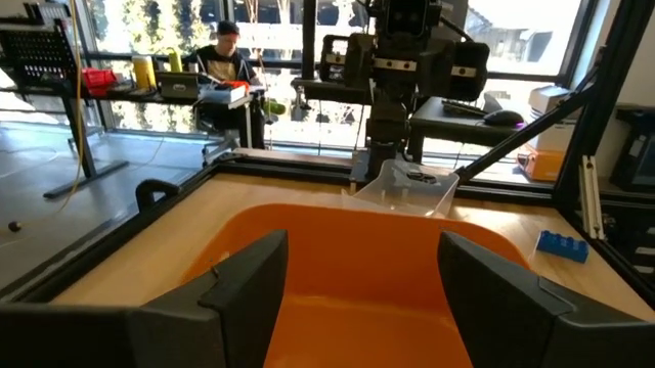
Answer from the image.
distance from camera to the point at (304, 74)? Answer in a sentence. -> Judging by eye, the point at (304, 74) is 1.18 m from the camera.
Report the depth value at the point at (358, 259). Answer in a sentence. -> From the viewpoint of this photo, the point at (358, 259) is 0.37 m away.
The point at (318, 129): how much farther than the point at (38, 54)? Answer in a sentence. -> From the camera, the point at (318, 129) is more distant than the point at (38, 54) by 1.45 m.
